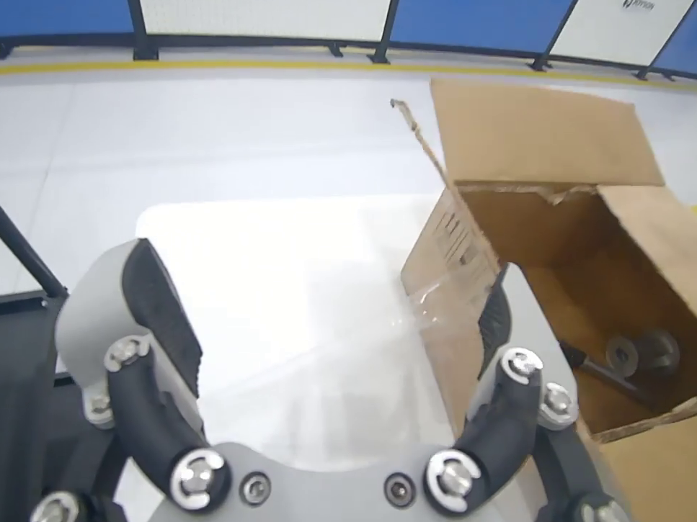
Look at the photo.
Input: Hey, how wide's the silvery metal spool near 654,351?
[1] 6.3 centimeters
[2] 4.1 centimeters
Output: 2
Input: Let me know the depth of the box.
[1] 366.7 centimeters
[2] 77.8 centimeters
[3] 35.8 centimeters
[4] 168.9 centimeters
Output: 3
Input: Compute the depth of the silvery metal spool near 654,351 in camera coordinates.
[1] 37.0 centimeters
[2] 20.9 centimeters
[3] 11.8 centimeters
Output: 1
